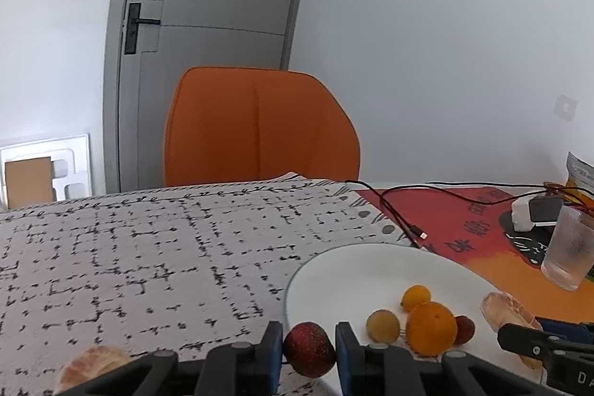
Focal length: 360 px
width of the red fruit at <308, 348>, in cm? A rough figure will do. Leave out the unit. 2
